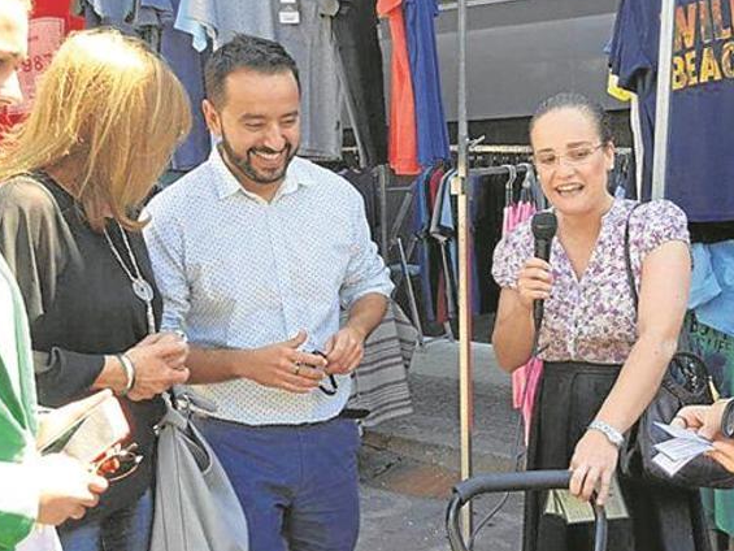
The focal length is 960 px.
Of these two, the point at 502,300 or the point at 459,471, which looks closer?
the point at 502,300

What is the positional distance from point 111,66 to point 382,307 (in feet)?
3.24

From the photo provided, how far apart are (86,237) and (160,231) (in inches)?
17.2

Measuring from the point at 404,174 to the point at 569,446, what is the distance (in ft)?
6.33

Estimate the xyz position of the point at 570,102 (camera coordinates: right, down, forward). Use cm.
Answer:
(49, -42, 228)

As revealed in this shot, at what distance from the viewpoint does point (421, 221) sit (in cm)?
589

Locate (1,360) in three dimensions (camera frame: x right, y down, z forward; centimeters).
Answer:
(-48, 11, 129)

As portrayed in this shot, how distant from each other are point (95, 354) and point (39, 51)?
114 inches

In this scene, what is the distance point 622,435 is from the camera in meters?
2.05

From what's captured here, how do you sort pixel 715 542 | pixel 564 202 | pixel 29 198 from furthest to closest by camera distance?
pixel 715 542 → pixel 564 202 → pixel 29 198

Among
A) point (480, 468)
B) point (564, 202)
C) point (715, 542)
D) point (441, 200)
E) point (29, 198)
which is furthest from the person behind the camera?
point (441, 200)

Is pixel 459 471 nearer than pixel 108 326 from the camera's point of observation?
No

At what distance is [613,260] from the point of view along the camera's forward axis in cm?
222

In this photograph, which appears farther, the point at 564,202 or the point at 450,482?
the point at 450,482

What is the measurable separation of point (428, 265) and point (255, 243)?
378 cm

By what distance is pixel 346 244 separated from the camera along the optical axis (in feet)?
8.16

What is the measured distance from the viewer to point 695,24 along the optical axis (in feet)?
10.1

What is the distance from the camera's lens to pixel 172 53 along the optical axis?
411 cm

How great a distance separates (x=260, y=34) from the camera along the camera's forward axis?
3.84 meters

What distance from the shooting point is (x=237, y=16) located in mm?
3825

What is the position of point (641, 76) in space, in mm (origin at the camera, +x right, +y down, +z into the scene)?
(919, -669, 3178)

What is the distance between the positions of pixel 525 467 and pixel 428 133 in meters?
1.76

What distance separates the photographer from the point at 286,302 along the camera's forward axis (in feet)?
7.73
